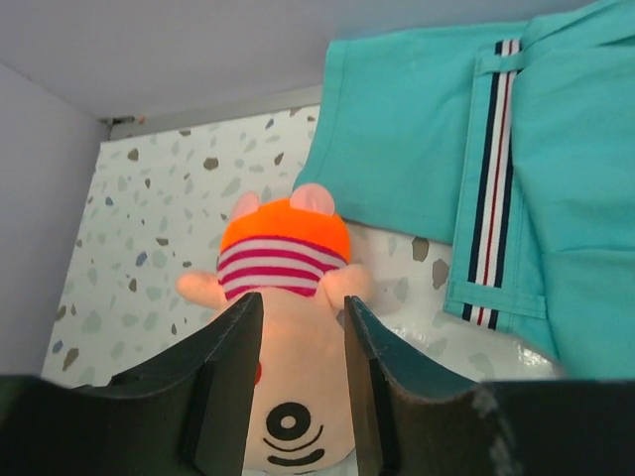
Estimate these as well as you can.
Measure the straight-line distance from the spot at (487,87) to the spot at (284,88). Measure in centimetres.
Just about 19.1 cm.
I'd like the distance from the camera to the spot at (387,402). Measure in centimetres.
I'd estimate 6.0 cm.
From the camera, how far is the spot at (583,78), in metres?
Maybe 0.209 m.
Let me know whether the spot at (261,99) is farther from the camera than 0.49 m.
nope
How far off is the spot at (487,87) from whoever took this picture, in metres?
It's roughly 0.254 m from the lens.
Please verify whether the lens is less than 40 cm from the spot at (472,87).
yep
